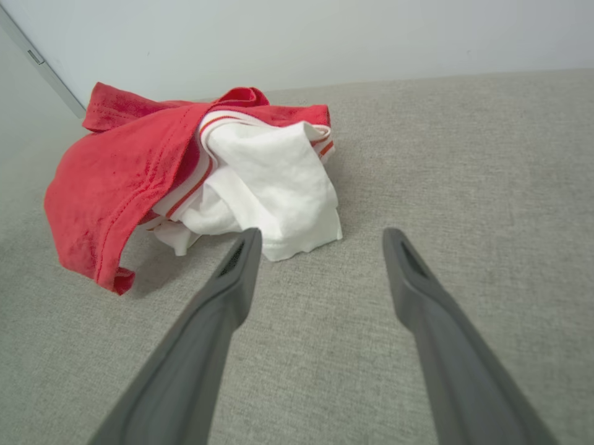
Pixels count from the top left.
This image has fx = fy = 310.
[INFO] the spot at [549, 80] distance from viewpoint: 28 cm.
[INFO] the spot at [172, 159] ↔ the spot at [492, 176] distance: 21 cm.
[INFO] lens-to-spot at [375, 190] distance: 22 cm.
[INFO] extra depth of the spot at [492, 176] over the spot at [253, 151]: 3 cm.
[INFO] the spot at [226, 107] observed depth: 20 cm.
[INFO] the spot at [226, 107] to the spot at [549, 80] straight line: 31 cm.
